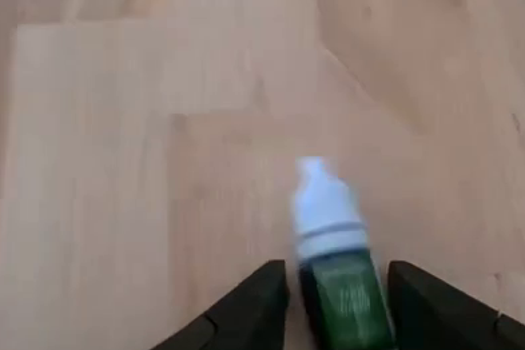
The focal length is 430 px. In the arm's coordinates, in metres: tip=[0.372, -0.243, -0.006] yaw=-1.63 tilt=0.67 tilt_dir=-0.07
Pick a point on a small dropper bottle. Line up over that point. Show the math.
Small dropper bottle: pixel (338, 278)
Spot straight below the gripper: (338, 283)
Error right in the picture: about -0.001 m
Error up in the picture: about 0.000 m
Picture right, in the arm's axes = (cos(yaw), sin(yaw)) = (cos(-1.63), sin(-1.63)) = (-0.059, -0.998)
Picture up, in the arm's axes = (-sin(yaw), cos(yaw)) = (0.998, -0.059)
Move = error right * picture right + error up * picture up = -0.001 * (-0.059, -0.998) + 0.000 * (0.998, -0.059) = (0.000, 0.001) m
New position = tip + move = (0.372, -0.243) + (0.000, 0.001) = (0.372, -0.242) m
Distance to move = sqrt(0.000^2 + 0.001^2) = 0.001 m
Lined up before the move (within 0.02 m)? 0.001 < 0.02, so yes
